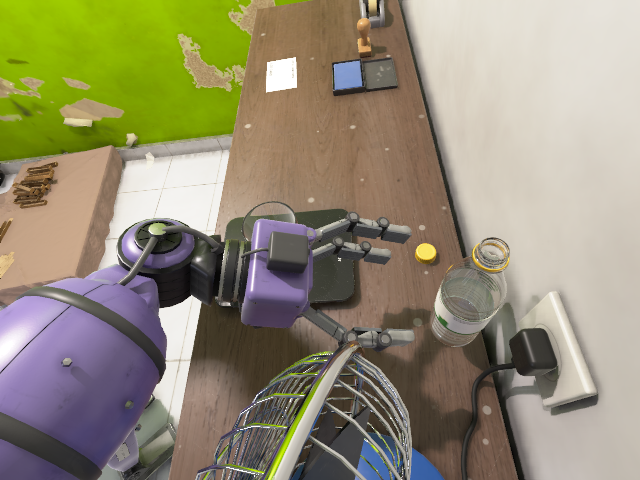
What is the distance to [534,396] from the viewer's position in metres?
0.368

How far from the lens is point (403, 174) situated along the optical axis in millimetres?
645

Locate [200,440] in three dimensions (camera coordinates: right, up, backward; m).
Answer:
(-0.157, -0.263, -0.458)

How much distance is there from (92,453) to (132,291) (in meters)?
0.111

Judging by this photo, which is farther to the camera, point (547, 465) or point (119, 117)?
point (119, 117)

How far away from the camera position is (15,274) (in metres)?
1.519

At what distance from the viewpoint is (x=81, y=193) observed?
173.5 cm

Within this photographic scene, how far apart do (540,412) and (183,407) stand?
1.434 ft

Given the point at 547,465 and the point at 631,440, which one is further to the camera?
the point at 547,465

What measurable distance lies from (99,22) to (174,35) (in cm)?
28.8

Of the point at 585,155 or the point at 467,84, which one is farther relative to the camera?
the point at 467,84

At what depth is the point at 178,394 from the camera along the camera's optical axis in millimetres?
1282

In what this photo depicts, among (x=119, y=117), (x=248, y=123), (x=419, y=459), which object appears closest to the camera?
(x=419, y=459)

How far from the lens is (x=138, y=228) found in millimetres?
314

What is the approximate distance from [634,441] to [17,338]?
39.5 centimetres

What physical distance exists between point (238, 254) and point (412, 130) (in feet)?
1.671

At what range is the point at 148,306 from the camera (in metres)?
0.282

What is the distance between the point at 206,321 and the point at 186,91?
1.471 m

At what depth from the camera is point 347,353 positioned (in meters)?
0.164

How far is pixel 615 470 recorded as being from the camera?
9.86 inches

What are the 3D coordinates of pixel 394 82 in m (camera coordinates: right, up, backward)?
(0.168, 0.354, -0.785)

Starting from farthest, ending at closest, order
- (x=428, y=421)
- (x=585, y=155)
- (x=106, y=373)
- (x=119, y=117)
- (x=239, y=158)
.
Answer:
1. (x=119, y=117)
2. (x=239, y=158)
3. (x=428, y=421)
4. (x=585, y=155)
5. (x=106, y=373)

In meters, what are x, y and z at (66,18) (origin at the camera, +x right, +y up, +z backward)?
(-1.009, 0.881, -1.388)
